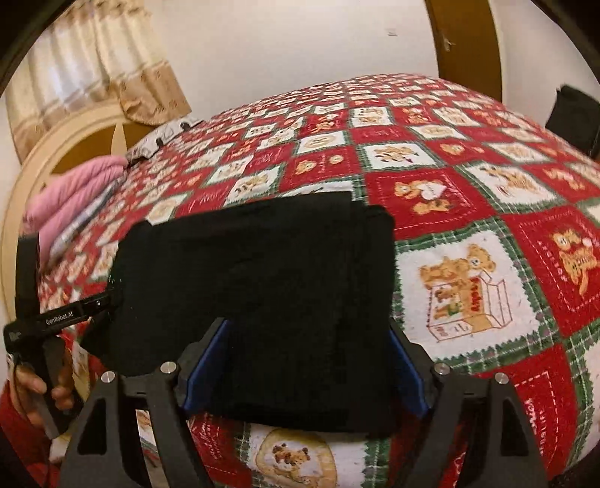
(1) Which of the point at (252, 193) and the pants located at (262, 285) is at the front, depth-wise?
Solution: The pants located at (262, 285).
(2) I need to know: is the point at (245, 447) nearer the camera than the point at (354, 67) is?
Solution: Yes.
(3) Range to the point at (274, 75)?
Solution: ~1634 millimeters.
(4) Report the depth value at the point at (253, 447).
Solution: ~84 millimeters.
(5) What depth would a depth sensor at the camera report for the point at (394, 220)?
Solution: ~148 millimeters.
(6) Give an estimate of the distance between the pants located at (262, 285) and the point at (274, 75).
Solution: ~2290 millimeters.
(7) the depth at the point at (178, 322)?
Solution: ~136 millimeters.
